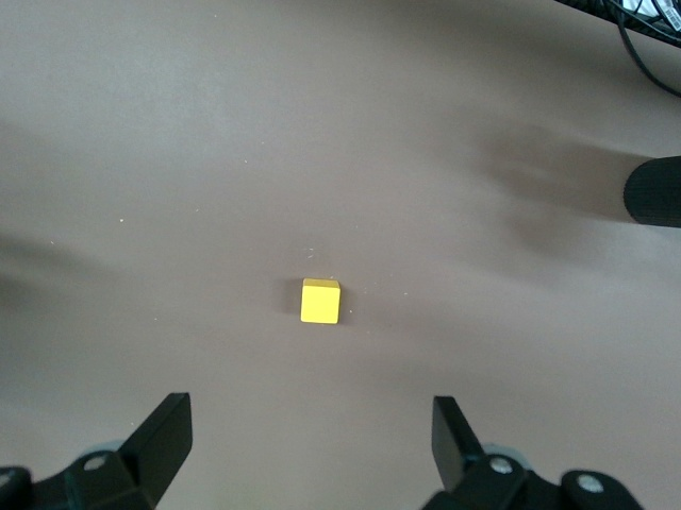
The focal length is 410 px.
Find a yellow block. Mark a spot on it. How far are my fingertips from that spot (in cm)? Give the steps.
Where the fingertips would meet: at (315, 406), depth ≈ 16.4 cm
Yellow block: at (320, 305), depth ≈ 54.3 cm
Forward = object depth - fingertip depth = 54.3 - 16.4 = 37.9 cm
Right of the fingertips ≈ -1.9 cm
Down from the fingertips ≈ 0.5 cm
Straight-line distance = √(forward² + right² + down²) = √(37.9² + (-1.9)² + 0.5²) = 38.0 cm
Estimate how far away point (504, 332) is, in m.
0.615
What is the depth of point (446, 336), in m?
0.612
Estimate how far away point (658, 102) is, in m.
0.572
